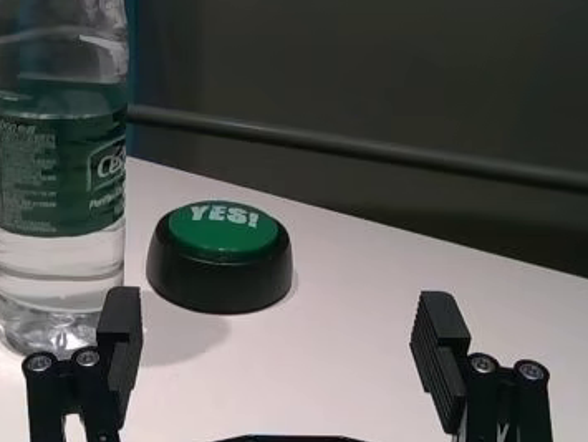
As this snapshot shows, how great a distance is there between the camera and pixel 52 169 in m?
0.250

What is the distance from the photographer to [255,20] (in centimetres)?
89.0

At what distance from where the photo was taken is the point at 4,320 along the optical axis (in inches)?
11.66

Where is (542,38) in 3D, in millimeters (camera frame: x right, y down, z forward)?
(293, -216, 801)

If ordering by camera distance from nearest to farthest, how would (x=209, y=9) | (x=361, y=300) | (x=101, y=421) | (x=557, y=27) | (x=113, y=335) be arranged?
1. (x=101, y=421)
2. (x=113, y=335)
3. (x=361, y=300)
4. (x=557, y=27)
5. (x=209, y=9)

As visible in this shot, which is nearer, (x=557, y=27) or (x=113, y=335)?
(x=113, y=335)

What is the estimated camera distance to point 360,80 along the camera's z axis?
88.4cm

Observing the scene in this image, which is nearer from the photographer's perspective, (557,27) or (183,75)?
(557,27)

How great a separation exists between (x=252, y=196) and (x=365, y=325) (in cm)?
18.1

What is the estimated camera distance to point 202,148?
991 millimetres

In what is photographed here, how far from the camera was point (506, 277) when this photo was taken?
437 millimetres

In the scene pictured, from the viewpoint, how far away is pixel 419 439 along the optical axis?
295 millimetres

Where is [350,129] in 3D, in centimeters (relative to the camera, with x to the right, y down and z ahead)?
(7.6, -12.6, 91.7)

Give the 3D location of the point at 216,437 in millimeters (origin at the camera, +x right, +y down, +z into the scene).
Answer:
(-34, 94, 280)

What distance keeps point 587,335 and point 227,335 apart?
0.676ft

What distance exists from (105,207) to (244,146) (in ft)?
2.295

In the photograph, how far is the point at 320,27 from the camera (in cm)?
86.8

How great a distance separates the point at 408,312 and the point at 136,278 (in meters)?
0.161

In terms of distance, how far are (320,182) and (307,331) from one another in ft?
2.009

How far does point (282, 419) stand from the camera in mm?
295

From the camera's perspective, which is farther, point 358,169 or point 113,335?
point 358,169

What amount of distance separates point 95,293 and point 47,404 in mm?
168

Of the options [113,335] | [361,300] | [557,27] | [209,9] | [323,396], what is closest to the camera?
[113,335]
